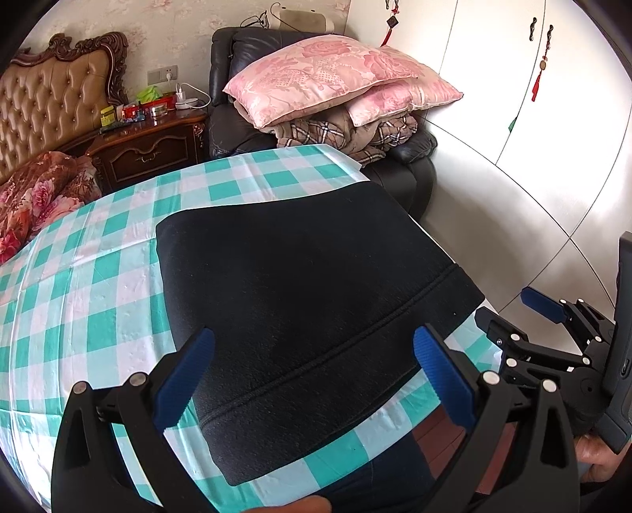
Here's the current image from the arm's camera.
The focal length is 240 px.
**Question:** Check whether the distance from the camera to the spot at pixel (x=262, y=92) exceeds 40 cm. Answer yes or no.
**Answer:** Yes.

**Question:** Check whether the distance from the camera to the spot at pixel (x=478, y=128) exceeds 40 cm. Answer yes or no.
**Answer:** Yes.

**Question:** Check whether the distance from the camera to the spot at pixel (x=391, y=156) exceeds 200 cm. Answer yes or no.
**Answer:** No.

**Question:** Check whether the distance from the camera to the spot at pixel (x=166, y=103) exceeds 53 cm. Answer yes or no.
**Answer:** Yes.

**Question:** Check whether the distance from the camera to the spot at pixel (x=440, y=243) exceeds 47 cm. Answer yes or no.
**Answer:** Yes.

